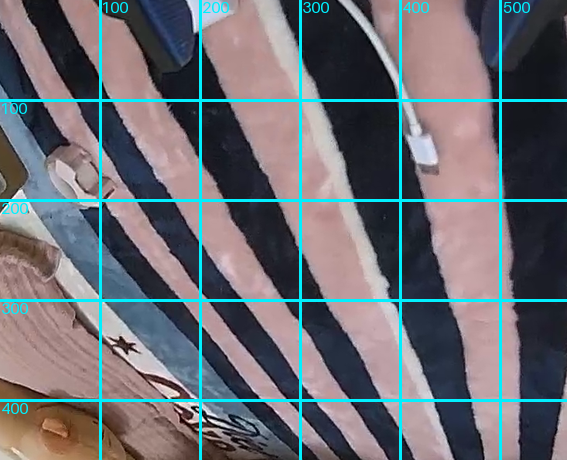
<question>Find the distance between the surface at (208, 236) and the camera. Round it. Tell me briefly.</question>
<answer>About 0.28 m from the camera.</answer>
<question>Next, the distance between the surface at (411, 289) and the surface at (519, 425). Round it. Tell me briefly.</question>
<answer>About 0.20 m.</answer>
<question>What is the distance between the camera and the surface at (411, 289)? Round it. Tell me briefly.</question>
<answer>0.24 m from the camera.</answer>
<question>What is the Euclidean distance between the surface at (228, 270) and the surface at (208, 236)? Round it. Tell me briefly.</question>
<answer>Just about 0.03 m.</answer>
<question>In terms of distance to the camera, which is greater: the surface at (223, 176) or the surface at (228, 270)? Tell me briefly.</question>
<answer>Farther: the surface at (228, 270)</answer>
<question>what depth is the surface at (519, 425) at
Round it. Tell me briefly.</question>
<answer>Somewhere near 0.33 m.</answer>
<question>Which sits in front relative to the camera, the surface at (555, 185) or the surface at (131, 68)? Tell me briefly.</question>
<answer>the surface at (555, 185)</answer>
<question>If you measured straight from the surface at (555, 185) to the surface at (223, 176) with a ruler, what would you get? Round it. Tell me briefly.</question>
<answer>Straight line: 0.15 m.</answer>
